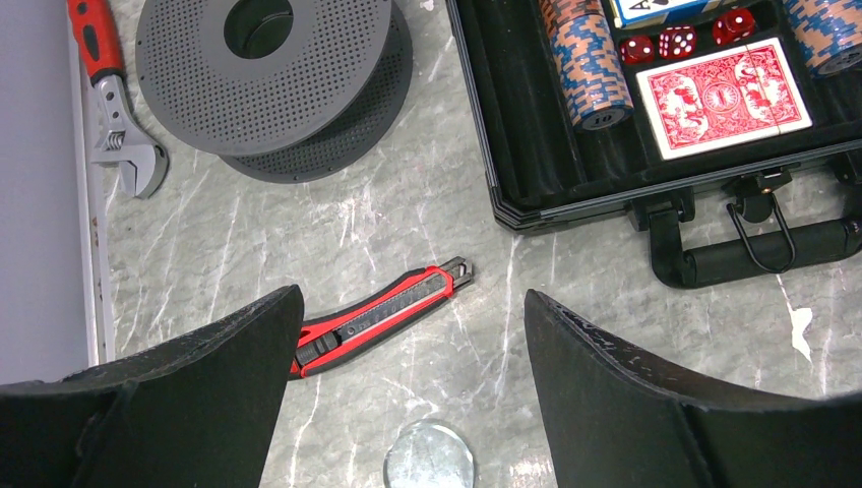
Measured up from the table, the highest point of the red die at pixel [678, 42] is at 2.4 centimetres.
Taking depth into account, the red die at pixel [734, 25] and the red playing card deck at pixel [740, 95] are 5.3 centimetres apart.
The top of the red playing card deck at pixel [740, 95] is 2.7 centimetres above the table.
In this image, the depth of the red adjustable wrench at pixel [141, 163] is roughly 37.3 centimetres.
